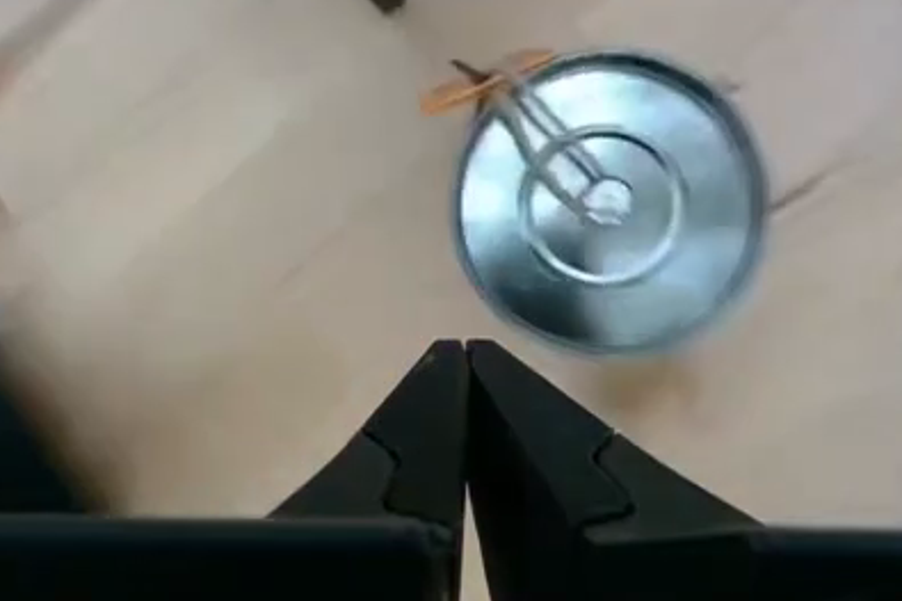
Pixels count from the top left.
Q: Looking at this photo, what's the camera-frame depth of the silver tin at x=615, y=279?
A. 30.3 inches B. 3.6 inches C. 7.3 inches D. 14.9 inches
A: C.
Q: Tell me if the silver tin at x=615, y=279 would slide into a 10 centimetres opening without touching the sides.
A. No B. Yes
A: B.
